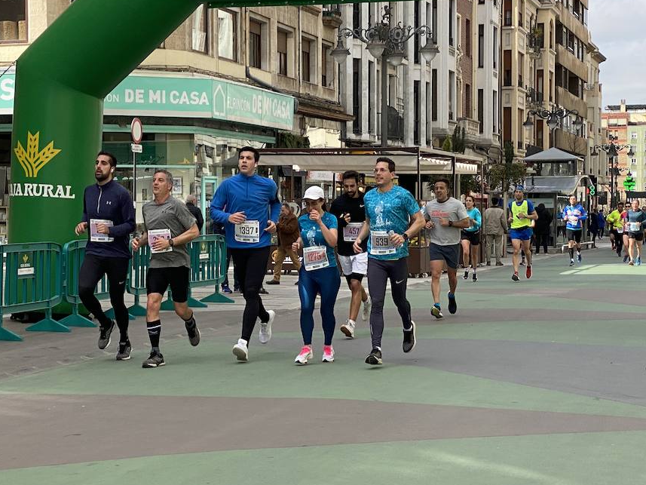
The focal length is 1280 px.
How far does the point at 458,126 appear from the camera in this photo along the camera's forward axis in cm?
5678

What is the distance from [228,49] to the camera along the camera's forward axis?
34.5 m

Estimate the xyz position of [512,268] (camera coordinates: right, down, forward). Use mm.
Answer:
(4639, 627, 31526)

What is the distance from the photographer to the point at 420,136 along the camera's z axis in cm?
5349

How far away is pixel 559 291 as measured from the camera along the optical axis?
21487mm

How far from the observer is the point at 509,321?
15694mm

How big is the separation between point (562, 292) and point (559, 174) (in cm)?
3019

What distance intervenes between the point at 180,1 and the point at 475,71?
170 ft

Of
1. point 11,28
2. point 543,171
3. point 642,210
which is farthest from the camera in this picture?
point 543,171

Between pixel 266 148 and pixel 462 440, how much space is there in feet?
67.0

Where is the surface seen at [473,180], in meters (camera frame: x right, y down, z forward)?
(5.70, -2.34, 48.53)

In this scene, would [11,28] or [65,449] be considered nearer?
[65,449]

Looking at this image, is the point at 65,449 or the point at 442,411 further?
the point at 442,411

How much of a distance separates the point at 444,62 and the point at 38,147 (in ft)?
146

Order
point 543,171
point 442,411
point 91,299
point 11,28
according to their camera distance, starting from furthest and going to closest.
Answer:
1. point 543,171
2. point 11,28
3. point 91,299
4. point 442,411

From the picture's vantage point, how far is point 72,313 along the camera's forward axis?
590 inches

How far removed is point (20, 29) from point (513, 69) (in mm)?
47732

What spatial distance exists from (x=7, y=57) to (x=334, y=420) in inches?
932

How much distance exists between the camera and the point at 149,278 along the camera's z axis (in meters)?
11.8

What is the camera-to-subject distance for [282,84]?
38812mm

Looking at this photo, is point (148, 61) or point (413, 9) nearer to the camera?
point (148, 61)

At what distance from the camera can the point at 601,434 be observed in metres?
7.94

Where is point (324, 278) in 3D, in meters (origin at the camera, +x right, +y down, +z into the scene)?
(0.01, 0.33, 11.75)
